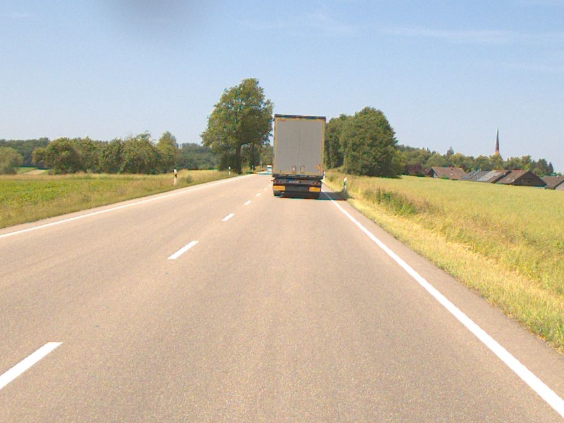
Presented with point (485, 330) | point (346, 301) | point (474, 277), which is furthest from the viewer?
point (474, 277)

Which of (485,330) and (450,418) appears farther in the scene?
(485,330)

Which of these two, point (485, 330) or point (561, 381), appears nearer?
point (561, 381)

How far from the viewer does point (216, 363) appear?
8009 millimetres

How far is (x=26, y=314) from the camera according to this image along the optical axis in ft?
34.3

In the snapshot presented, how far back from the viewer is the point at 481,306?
1142 centimetres

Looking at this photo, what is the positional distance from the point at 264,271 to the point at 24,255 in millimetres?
4222

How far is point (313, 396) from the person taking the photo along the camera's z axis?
691cm

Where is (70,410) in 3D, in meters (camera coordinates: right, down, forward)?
(-1.31, 1.18, 6.41)

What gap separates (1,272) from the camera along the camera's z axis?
47.1 feet

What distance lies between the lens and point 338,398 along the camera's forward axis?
22.7 ft

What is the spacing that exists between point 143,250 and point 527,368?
36.9 feet

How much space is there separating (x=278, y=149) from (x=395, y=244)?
29154 mm

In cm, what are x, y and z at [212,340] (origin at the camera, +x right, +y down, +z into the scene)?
(-61, 108, 897)

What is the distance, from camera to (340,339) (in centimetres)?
913

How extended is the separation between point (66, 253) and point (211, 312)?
24.2 ft

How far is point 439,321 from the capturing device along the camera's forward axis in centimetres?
1037

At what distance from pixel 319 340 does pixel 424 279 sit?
5358mm

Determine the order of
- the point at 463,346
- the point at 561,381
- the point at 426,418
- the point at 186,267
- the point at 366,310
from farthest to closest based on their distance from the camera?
the point at 186,267
the point at 366,310
the point at 463,346
the point at 561,381
the point at 426,418

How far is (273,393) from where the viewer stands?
23.1 ft

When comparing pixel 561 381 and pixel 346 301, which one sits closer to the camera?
pixel 561 381

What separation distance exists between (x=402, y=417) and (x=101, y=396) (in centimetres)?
202

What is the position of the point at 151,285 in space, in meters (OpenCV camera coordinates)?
(-1.65, 0.90, 13.03)
